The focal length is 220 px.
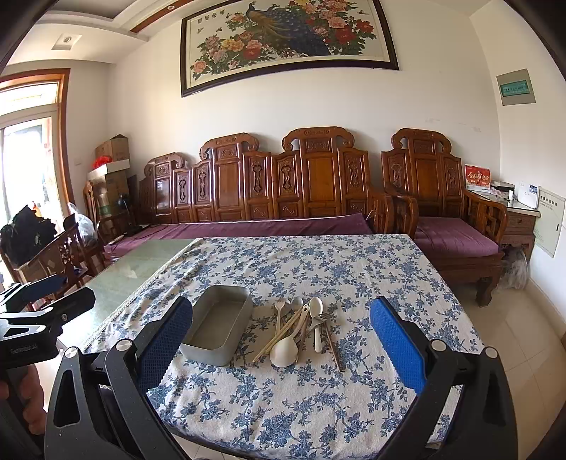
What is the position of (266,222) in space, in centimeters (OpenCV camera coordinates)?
(-10.9, -11.3, 151.6)

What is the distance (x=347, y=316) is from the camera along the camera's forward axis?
46.7 cm

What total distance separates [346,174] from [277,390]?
141.3cm

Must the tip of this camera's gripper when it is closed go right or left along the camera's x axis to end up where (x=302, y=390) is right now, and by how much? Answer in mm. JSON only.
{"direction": "right", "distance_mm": 35}

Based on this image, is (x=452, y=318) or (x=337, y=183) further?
(x=337, y=183)

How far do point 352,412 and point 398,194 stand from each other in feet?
3.923

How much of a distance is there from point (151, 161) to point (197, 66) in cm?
101.2

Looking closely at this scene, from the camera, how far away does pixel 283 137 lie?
151.6 centimetres

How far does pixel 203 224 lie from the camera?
163.1cm

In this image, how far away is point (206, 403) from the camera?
28.1 cm

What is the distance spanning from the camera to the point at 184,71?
1.391m

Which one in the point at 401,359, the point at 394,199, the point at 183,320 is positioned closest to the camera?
the point at 401,359

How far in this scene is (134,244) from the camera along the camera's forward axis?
54.48 inches

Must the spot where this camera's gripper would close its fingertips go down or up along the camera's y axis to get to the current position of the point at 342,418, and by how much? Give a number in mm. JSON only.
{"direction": "down", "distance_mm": 241}

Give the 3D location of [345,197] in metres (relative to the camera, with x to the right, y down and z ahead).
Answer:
(0.449, -0.290, 1.467)

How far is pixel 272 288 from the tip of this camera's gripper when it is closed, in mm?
486

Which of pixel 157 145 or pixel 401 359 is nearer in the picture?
pixel 401 359

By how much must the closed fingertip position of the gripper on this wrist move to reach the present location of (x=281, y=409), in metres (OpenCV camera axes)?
(-0.002, 0.238, 0.144)

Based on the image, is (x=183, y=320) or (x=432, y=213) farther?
(x=432, y=213)

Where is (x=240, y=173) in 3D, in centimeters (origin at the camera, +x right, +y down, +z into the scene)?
(-31.6, -50.3, 160.9)

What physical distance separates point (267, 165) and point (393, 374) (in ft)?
4.964

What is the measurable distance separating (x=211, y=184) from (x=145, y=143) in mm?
960

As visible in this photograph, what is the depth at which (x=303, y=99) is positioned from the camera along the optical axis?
1.379 m

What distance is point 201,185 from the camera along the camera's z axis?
1703mm

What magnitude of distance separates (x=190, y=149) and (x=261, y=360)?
1.836 meters

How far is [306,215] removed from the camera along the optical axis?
155.1 centimetres

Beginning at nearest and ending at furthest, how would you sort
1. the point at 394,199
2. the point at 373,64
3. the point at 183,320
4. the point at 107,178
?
1. the point at 183,320
2. the point at 394,199
3. the point at 373,64
4. the point at 107,178
